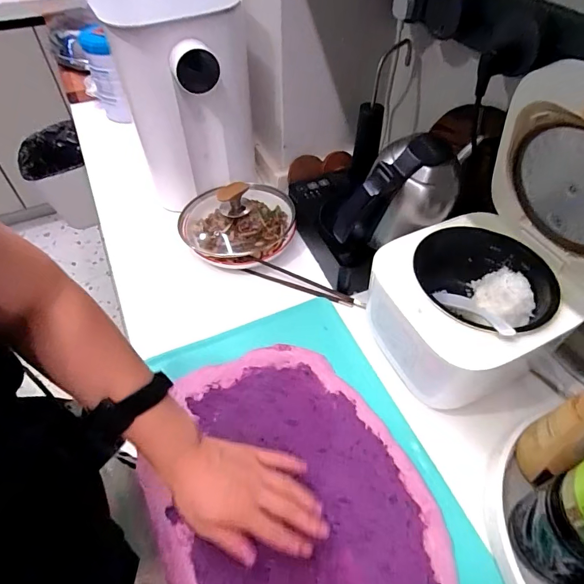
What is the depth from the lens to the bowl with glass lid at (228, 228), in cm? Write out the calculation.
Edge pixels: (177, 226), (295, 226)
Physical span across the view ≈ 21.1 cm
Span in the image = 295 - 177 = 118 px
Focal length ≈ 410 px
Distance = focal length × physical span / span in the image = 410 × 21.1 / 118 = 73.3 cm
